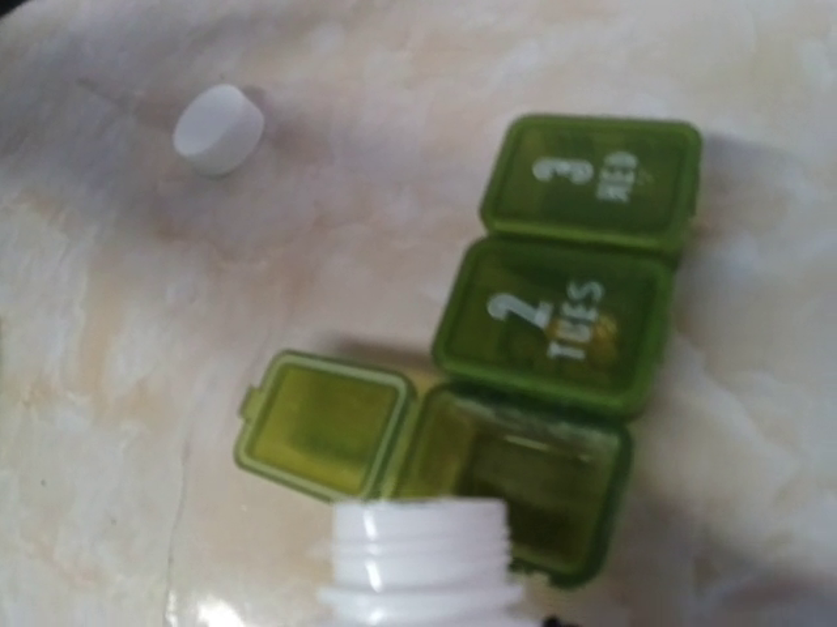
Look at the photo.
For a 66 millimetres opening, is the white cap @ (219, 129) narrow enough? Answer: yep
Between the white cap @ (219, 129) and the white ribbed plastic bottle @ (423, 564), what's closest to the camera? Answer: white ribbed plastic bottle
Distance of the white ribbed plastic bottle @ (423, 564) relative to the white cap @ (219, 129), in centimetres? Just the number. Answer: 16.3
